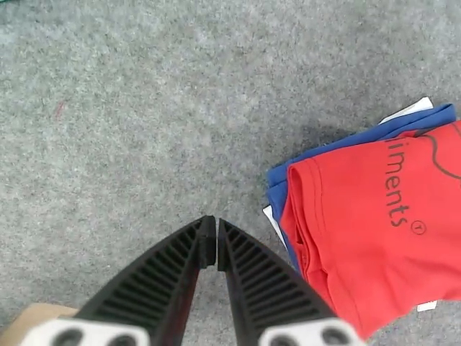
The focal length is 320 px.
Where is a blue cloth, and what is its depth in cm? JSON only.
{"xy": [437, 117], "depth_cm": 26.9}
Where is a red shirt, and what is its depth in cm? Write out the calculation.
Position in the image: (372, 215)
Opposite edges: (364, 144), (405, 313)
Size in pixels = √((405 − 364)² + (313 − 144)²) = 174 px
Physical size ≈ 13.4 cm
Distance from the camera = focal length × physical size / size in pixels = 320 × 13.4 / 174 = 24.6 cm
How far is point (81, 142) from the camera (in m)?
0.25
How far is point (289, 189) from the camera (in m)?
0.25
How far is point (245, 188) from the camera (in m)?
0.28
